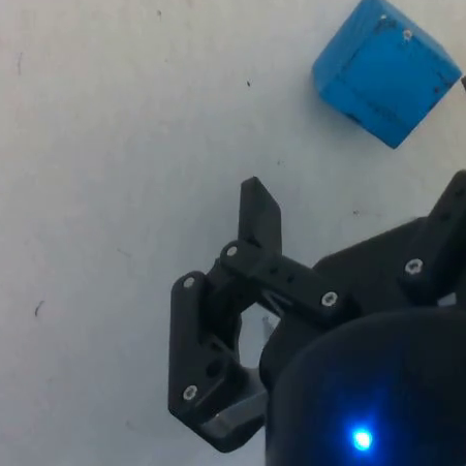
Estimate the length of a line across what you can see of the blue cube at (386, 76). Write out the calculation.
Actual size ≈ 6.5 cm
Edges: (335, 34), (429, 111)
Size in the image = sqrt((429 - 335)^2 + (111 - 34)^2) = 122 px
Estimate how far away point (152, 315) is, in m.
0.44
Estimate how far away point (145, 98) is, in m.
0.35
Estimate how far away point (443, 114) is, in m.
0.36
